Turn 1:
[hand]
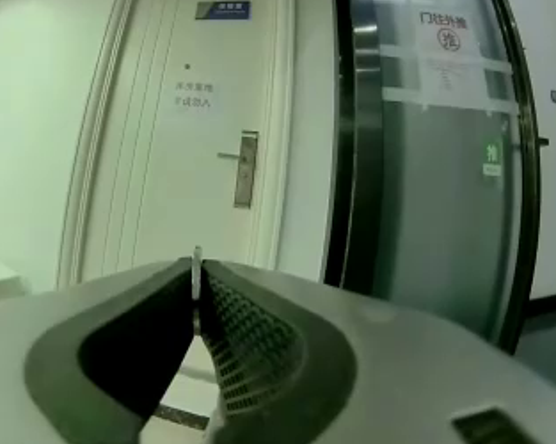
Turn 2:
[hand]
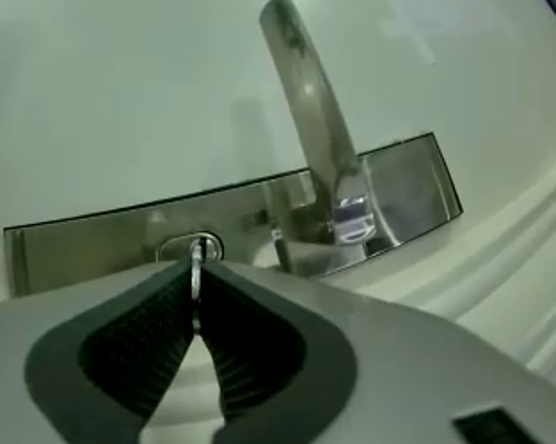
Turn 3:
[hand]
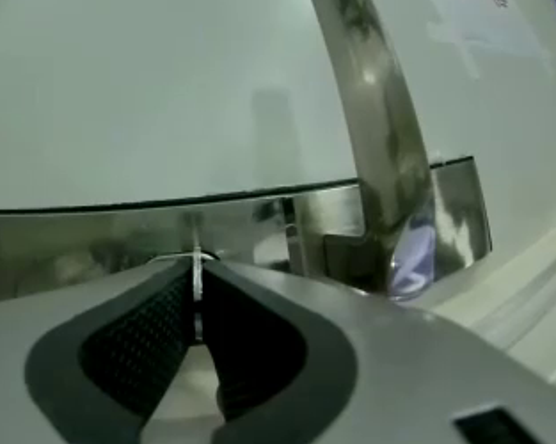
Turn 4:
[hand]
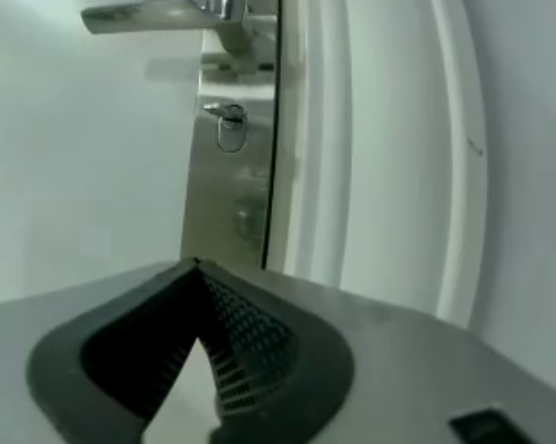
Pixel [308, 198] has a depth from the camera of 195 mm.
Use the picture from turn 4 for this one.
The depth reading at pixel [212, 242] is 211 mm.
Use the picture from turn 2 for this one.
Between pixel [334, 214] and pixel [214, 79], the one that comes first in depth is pixel [334, 214].
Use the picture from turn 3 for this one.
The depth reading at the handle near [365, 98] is 92 mm.
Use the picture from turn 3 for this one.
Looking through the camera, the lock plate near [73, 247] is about 109 mm away.
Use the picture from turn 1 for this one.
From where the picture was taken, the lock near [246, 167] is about 1169 mm away.
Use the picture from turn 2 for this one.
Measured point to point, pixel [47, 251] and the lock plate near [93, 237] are 35 mm apart.
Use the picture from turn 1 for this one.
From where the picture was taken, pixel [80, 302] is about 66 mm away.
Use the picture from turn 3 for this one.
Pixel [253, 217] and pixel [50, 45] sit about 166 mm from each other.
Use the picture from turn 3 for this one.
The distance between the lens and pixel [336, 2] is 87 mm.
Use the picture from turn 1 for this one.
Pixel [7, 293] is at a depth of 968 mm.
